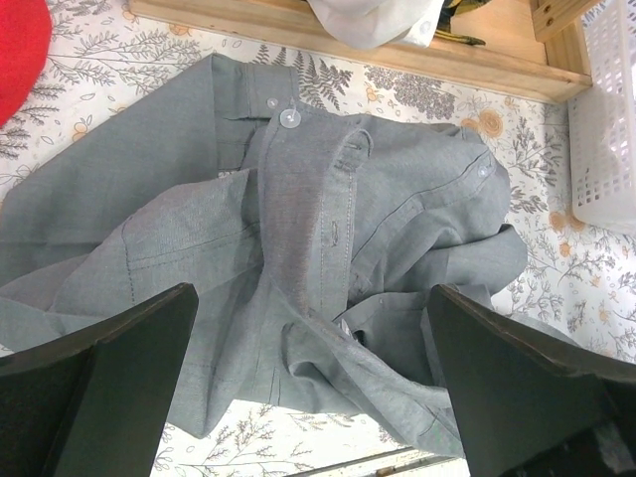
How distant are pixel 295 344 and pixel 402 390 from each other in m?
0.127

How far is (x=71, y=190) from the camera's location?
1.021 feet

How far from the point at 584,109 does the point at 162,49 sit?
0.537m

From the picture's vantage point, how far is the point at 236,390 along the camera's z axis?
0.861 feet

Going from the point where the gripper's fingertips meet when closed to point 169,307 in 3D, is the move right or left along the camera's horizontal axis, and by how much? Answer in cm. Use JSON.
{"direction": "left", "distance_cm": 4.5}

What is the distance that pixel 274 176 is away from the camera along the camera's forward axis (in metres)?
0.200

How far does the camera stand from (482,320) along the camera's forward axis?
4.09 inches

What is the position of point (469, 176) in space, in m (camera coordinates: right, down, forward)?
(0.140, -0.063, 0.361)

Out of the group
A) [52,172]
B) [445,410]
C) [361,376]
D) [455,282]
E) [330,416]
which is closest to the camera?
[361,376]

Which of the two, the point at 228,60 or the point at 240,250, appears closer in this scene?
the point at 240,250

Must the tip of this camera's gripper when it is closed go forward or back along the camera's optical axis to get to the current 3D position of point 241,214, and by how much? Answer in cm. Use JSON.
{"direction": "forward", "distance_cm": 8.2}

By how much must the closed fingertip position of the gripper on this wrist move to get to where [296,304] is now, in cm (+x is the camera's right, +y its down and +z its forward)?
(-0.8, 1.2, 4.3)

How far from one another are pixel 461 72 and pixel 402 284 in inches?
10.97

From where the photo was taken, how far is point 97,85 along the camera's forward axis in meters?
0.334

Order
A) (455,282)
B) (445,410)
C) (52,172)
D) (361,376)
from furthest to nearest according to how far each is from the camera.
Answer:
(455,282), (52,172), (445,410), (361,376)

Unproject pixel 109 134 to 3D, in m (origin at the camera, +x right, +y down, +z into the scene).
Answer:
(-0.181, -0.094, 0.328)

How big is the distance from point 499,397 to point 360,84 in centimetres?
40.8

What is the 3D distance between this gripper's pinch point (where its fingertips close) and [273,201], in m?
0.068

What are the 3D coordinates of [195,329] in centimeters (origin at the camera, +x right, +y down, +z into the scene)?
(-8.6, 5.9, 26.6)

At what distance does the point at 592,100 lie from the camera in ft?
1.674

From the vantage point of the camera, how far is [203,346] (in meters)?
0.266

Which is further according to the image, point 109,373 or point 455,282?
point 455,282

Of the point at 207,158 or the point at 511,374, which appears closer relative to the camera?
the point at 511,374

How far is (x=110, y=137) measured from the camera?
1.077 ft

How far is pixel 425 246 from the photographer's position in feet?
1.269

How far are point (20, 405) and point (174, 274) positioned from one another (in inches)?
6.63

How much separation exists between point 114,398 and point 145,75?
341 mm
